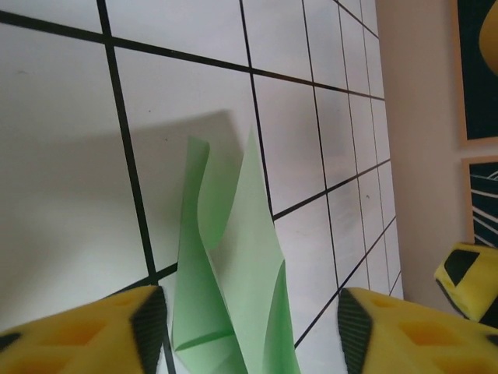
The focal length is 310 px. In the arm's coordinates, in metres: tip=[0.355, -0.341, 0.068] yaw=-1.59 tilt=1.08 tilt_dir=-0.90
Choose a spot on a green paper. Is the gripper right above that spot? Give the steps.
Green paper: at (232, 329)
Spot straight below the gripper: (137, 282)
Gap right in the picture ≈ 0.064 m
Gap up in the picture ≈ -0.035 m
Picture right, in the arm's axes = (cos(yaw), sin(yaw)) = (cos(-1.59), sin(-1.59)) = (-0.019, -1.000)
Picture up, in the arm's axes = (-sin(yaw), cos(yaw)) = (1.000, -0.019)
Move = gap right × picture right + gap up × picture up = 0.064 × (-0.019, -1.000) + (-0.035) × (1.000, -0.019) = (-0.036, -0.063) m
Goal = tip + move = (0.355, -0.341) + (-0.036, -0.063) = (0.319, -0.404) m
Distance to move = √((-0.036)² + (-0.063)²) = 0.073 m
Lined up (within 0.02 m)? 0.073 ≥ 0.02, so no
